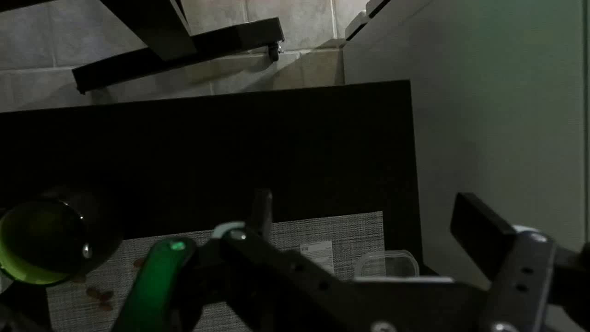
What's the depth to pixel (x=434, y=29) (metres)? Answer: 0.51 metres
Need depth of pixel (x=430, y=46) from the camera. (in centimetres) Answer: 53 centimetres
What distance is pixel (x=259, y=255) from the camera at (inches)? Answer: 4 inches
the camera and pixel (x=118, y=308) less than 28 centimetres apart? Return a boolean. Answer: false
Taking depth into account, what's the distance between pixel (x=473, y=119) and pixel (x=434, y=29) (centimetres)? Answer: 17 centimetres
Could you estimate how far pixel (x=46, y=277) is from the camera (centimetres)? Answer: 35 centimetres
